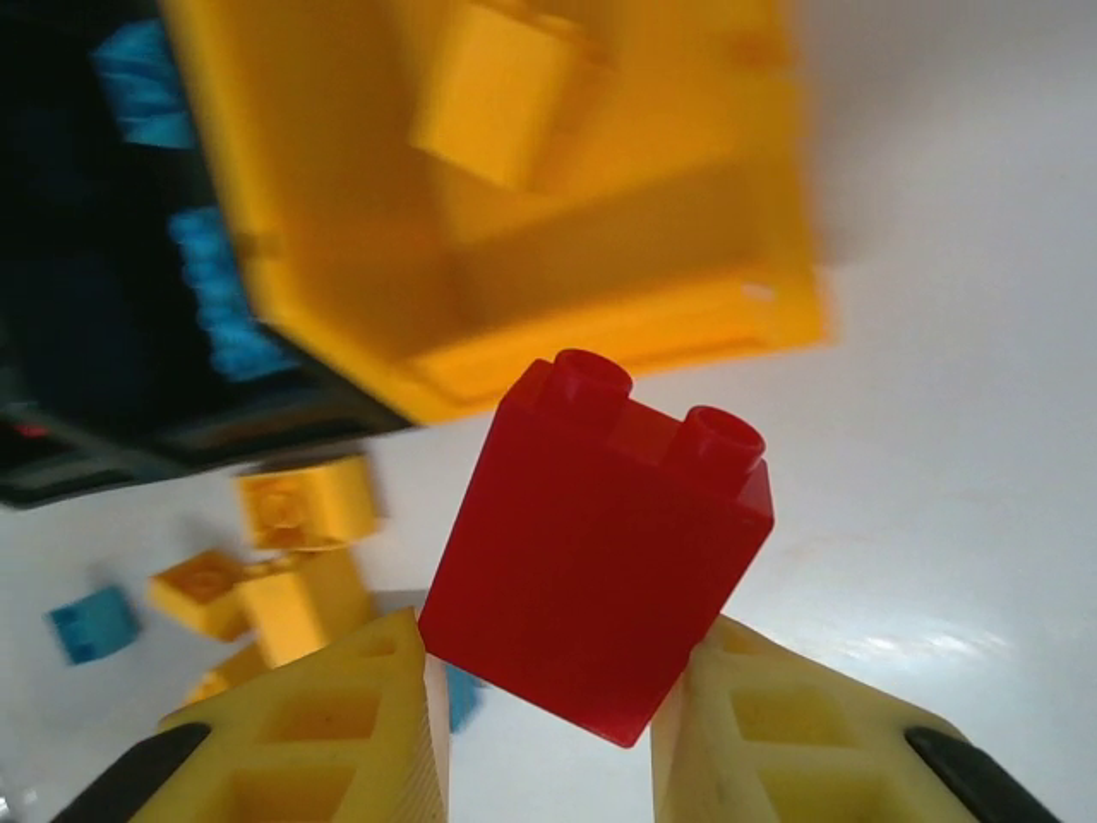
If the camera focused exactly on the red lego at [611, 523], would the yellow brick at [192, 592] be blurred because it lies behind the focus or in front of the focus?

Behind the focus

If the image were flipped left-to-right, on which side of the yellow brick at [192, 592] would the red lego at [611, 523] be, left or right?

Left

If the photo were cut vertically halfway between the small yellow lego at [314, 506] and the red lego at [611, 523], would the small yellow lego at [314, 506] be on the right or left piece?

Left

